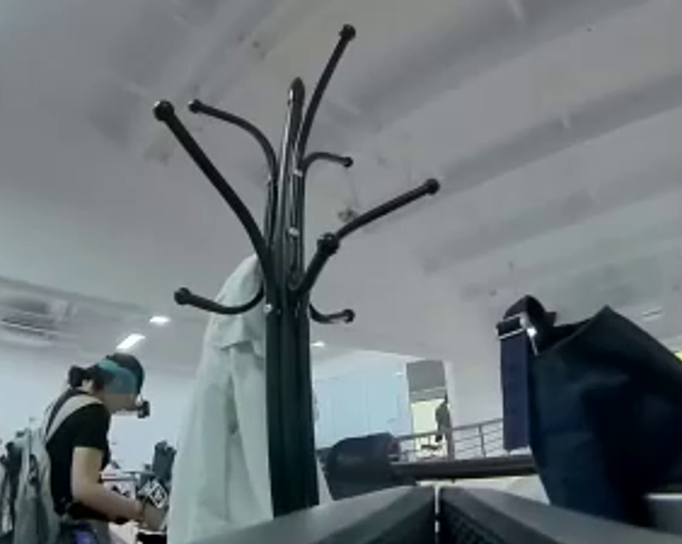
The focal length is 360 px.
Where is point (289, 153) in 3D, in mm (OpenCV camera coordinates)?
(-78, -171, 532)

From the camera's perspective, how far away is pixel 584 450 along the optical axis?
0.538ft

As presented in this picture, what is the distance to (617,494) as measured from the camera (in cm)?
14.9

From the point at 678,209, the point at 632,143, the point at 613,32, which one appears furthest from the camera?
the point at 678,209

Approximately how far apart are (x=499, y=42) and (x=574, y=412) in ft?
9.336

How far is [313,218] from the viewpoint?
13.678 ft

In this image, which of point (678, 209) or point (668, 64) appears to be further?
point (678, 209)

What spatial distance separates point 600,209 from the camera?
3.502 m

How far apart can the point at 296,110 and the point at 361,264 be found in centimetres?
411.9

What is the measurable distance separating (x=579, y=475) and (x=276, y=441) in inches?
11.85

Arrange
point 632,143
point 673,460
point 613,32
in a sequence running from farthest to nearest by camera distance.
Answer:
point 632,143
point 613,32
point 673,460

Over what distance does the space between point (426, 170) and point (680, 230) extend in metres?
3.394

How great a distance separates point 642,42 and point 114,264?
451.9 cm

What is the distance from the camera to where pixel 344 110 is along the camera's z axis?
2.901m

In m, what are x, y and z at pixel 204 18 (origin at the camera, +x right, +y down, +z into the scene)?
(-0.900, -1.557, 2.067)

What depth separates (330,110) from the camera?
9.550 ft

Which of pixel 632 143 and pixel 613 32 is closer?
pixel 613 32

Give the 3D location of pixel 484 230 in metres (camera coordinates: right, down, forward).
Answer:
(1.785, -0.543, 4.334)

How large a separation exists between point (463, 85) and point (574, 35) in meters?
0.920

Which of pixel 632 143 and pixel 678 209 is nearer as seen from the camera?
pixel 632 143

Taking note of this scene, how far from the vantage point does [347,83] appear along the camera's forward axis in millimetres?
2669

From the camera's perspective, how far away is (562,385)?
18.5 cm

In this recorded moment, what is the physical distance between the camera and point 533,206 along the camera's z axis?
149.86 inches
